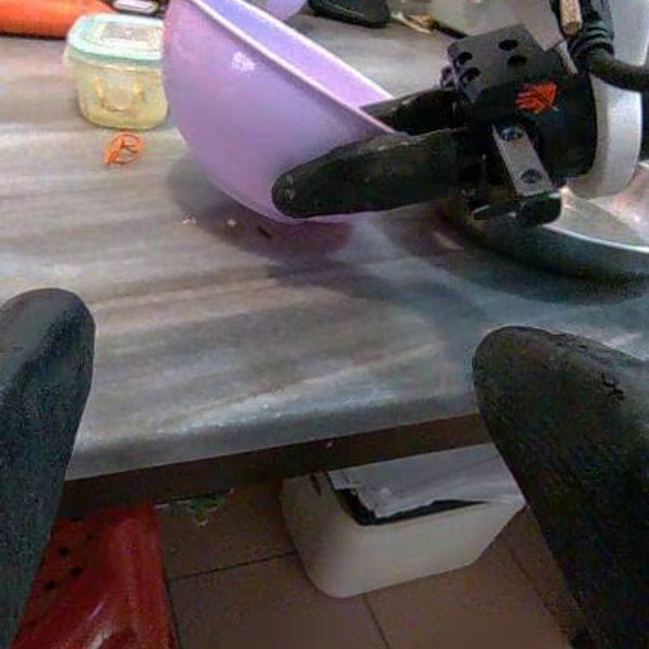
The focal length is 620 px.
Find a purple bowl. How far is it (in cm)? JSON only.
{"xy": [263, 100], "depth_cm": 21.9}
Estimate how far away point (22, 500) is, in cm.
7.1
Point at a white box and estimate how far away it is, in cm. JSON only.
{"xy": [351, 558], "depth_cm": 78.9}
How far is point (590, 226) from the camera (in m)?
0.327
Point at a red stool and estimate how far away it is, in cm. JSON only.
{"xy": [96, 610], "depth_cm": 39.2}
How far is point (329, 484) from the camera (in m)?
0.764
